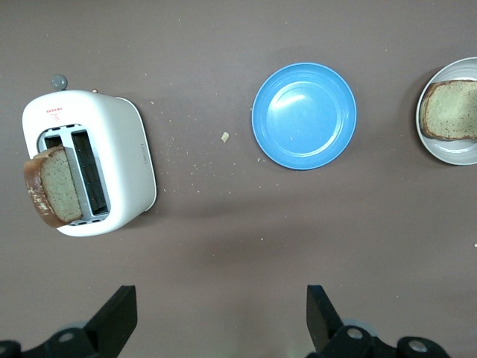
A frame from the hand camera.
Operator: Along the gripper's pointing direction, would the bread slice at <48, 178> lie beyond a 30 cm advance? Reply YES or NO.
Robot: NO
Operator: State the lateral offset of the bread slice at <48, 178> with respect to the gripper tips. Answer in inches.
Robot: 9.7 to the left
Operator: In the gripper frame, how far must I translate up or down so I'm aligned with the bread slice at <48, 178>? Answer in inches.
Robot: 1.9 up
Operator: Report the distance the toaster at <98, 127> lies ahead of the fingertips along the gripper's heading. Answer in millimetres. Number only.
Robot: 268
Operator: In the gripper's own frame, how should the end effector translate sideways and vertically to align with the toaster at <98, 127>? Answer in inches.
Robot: 7.8 to the left; 4.7 up
